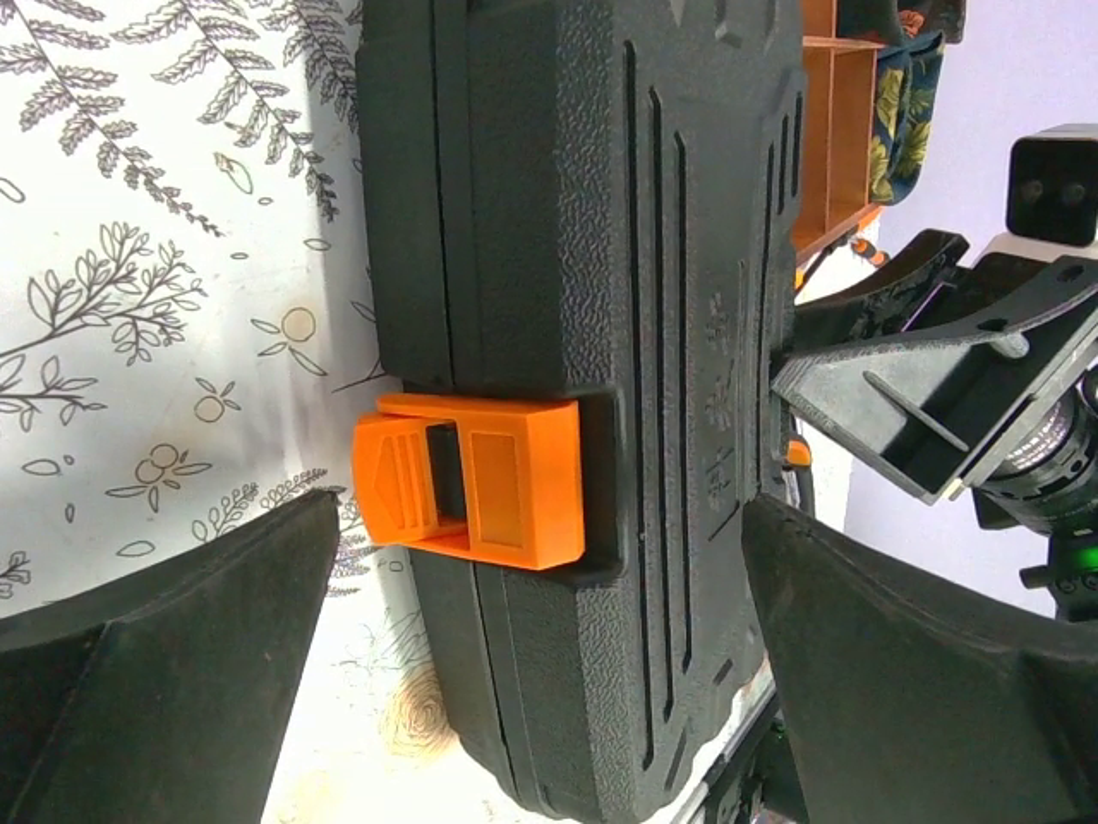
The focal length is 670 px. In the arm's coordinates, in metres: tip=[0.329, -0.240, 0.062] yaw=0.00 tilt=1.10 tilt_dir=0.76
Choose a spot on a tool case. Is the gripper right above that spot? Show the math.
Tool case: at (580, 163)
Going straight down, the gripper lands at: (537, 504)
Gap right in the picture: about -0.003 m
Gap up in the picture: about 0.070 m
Picture right, in the arm's axes = (cos(yaw), sin(yaw)) = (cos(0.00), sin(0.00)) = (1.000, 0.000)
Picture up, in the arm's axes = (-sin(yaw), cos(yaw)) = (0.000, 1.000)
Move = gap right * picture right + gap up * picture up = -0.003 * (1.000, 0.000) + 0.070 * (0.000, 1.000) = (-0.003, 0.070) m
Target = tip + move = (0.329, -0.240) + (-0.003, 0.070) = (0.326, -0.170) m
Length of the move = sqrt((-0.003)^2 + 0.070^2) = 0.070 m
Lined up (within 0.02 m)? 0.070 >= 0.02, so no
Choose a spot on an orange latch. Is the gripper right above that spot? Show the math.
Orange latch: at (520, 447)
Going straight down, the gripper lands at: (537, 504)
Gap right in the picture: about -0.010 m
Gap up in the picture: about 0.016 m
Picture right, in the arm's axes = (cos(yaw), sin(yaw)) = (cos(0.00), sin(0.00)) = (1.000, 0.000)
Picture up, in the arm's axes = (-sin(yaw), cos(yaw)) = (0.000, 1.000)
Move = gap right * picture right + gap up * picture up = -0.010 * (1.000, 0.000) + 0.016 * (0.000, 1.000) = (-0.010, 0.016) m
Target = tip + move = (0.329, -0.240) + (-0.010, 0.016) = (0.319, -0.224) m
Length of the move = sqrt((-0.010)^2 + 0.016^2) = 0.019 m
Lined up (within 0.02 m)? 0.019 < 0.02, so yes
